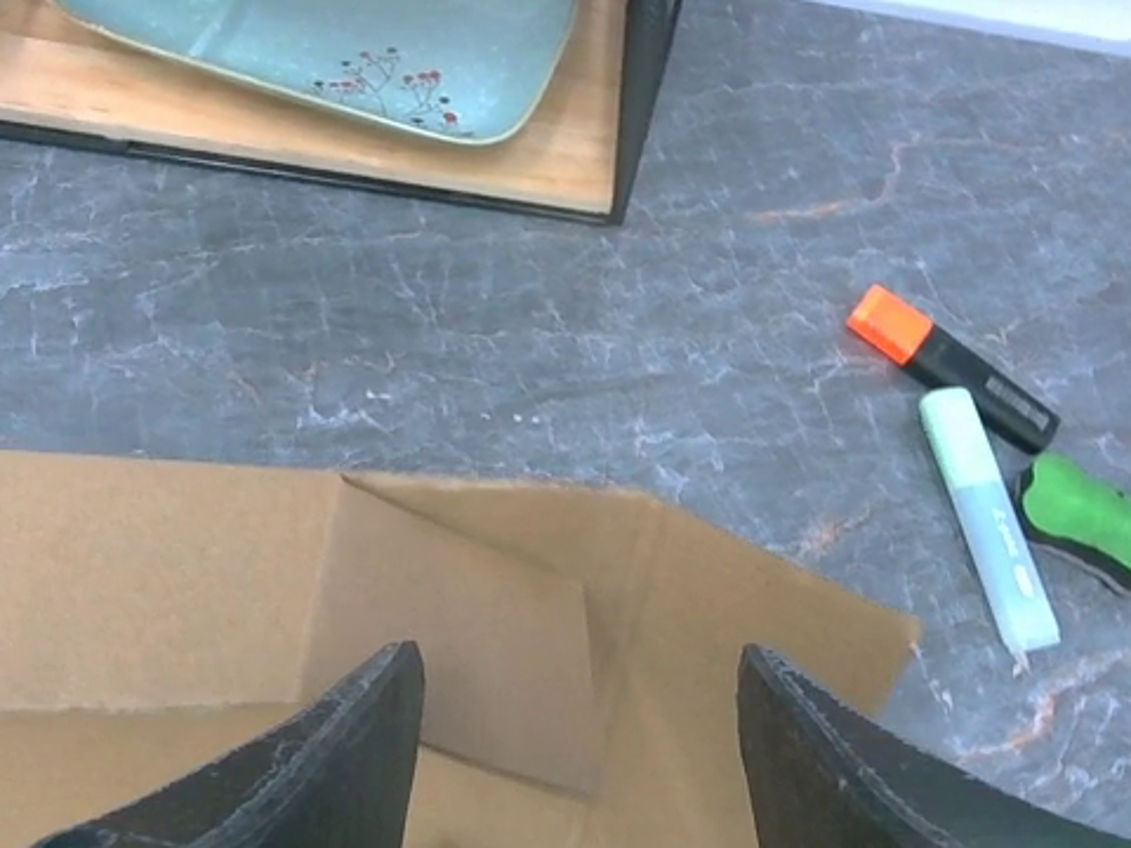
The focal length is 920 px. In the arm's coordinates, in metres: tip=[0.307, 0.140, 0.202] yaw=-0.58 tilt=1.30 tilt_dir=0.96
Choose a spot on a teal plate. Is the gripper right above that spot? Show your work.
Teal plate: at (312, 31)
Spot straight below the gripper: (505, 826)
Gap right in the image ≈ -0.102 m
Gap up in the image ≈ 0.338 m
Image right, in the arm's axes = (cos(yaw), sin(yaw)) = (cos(-0.58), sin(-0.58)) = (0.836, -0.548)
Image up, in the arm's axes = (-sin(yaw), cos(yaw)) = (0.548, 0.836)
Move = gap right × image right + gap up × image up = -0.102 × (0.836, -0.548) + 0.338 × (0.548, 0.836) = (0.100, 0.338) m
Goal = tip + move = (0.307, 0.140) + (0.100, 0.338) = (0.407, 0.478) m
Distance to move = √(0.100² + 0.338²) = 0.352 m
Lined up (within 0.02 m)? 0.352 ≥ 0.02, so no
